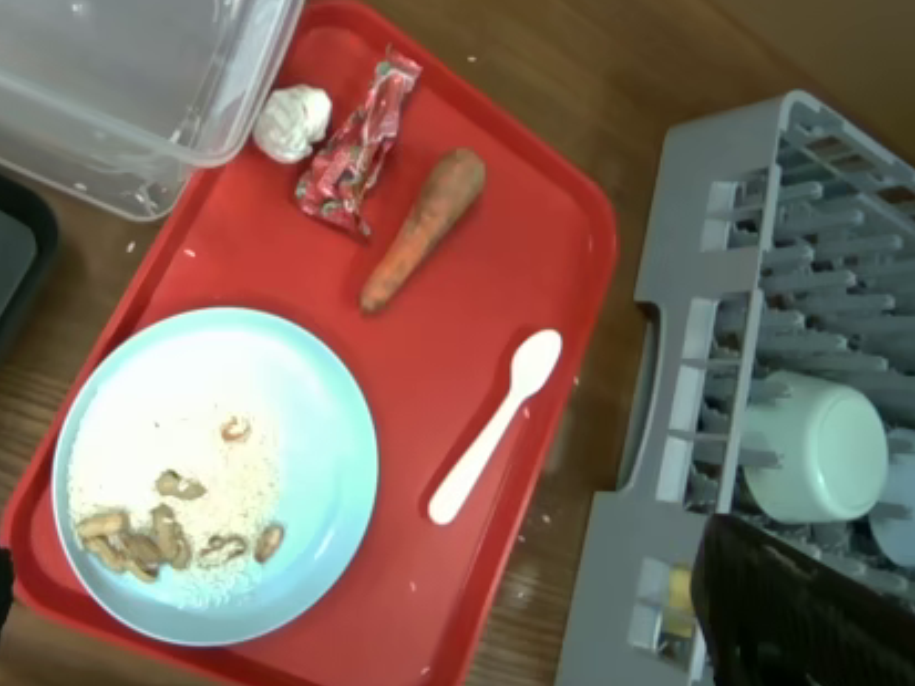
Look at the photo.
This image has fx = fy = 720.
| true width of the pale blue plate | 183 millimeters. |
| the pale blue plate depth | 434 millimeters. |
